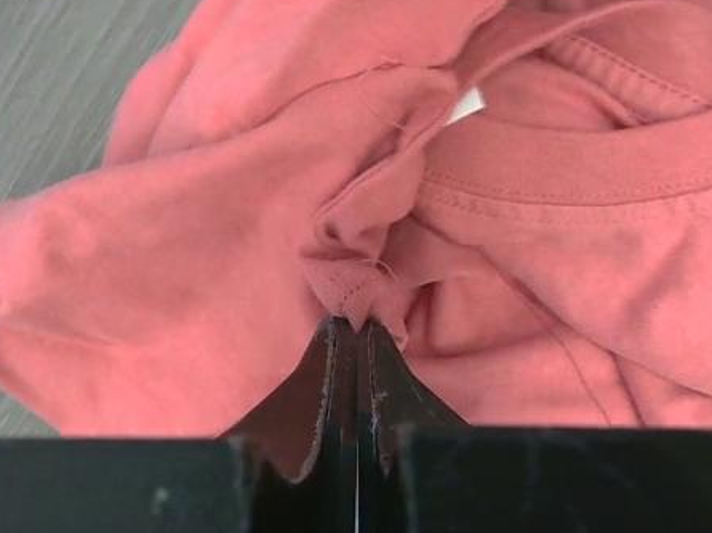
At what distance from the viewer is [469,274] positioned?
0.570 feet

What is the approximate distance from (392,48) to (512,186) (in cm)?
4.5

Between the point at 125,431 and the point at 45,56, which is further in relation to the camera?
the point at 45,56

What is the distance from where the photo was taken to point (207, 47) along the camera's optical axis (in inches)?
6.86

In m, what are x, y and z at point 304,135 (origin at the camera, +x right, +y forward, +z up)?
(-0.013, 0.161, 0.034)

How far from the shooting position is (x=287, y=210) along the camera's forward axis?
0.174 m

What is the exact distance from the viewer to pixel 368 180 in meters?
0.154

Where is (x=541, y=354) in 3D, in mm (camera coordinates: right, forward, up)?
(51, 172, -24)

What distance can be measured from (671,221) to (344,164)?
0.266 ft

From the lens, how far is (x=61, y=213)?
0.181 meters

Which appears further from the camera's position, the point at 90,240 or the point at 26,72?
the point at 26,72

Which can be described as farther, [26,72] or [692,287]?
[26,72]

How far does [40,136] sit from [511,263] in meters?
0.190

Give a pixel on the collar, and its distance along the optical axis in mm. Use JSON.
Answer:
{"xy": [608, 162], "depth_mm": 148}

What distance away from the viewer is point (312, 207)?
6.66 inches

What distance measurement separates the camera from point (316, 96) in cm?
15.9

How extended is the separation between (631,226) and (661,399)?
0.048 meters

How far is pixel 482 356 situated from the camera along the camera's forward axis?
17.6 cm
